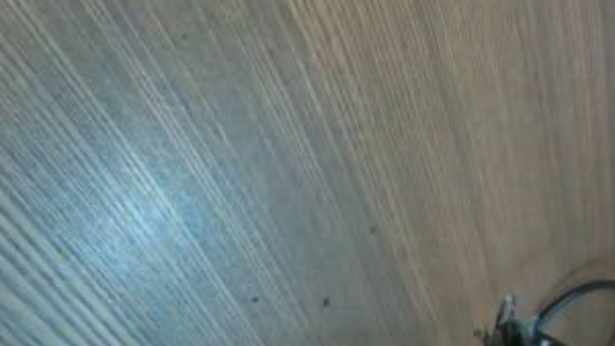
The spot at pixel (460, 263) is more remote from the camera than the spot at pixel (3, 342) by 15 cm.
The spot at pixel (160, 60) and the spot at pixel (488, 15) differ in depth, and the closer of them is the spot at pixel (160, 60).
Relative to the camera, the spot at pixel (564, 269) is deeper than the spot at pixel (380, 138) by 16 cm.
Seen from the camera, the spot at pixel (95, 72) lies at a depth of 22 cm.
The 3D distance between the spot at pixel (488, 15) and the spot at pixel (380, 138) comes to 7 cm.
